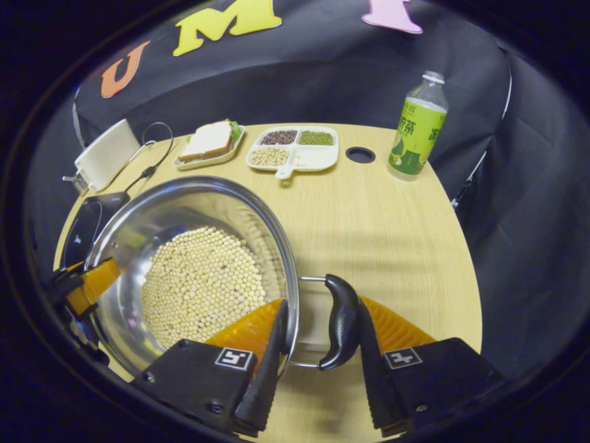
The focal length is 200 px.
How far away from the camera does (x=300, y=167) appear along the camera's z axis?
0.992 ft

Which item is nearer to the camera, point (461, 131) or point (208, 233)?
point (208, 233)

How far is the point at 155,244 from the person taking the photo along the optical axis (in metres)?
0.219

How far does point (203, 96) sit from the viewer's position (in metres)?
0.457

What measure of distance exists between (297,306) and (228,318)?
10.3cm

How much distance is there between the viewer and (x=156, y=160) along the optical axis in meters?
0.417

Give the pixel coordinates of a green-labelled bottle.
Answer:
(417, 129)

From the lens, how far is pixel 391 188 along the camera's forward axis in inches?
11.12

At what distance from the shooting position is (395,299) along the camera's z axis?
179mm

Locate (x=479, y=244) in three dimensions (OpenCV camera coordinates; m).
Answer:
(0.700, 0.096, 0.507)

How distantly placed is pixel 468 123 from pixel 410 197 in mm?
504

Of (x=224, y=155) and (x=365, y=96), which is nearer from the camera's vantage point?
(x=224, y=155)

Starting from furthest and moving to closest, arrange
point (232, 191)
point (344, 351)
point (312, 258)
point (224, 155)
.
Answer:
point (224, 155) → point (312, 258) → point (232, 191) → point (344, 351)

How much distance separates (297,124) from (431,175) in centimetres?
33.8

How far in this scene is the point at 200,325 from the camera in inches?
6.50

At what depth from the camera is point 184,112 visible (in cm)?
49.0

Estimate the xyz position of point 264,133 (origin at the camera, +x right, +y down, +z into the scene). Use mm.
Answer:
(-71, -217, 391)

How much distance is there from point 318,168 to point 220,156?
7.42 inches
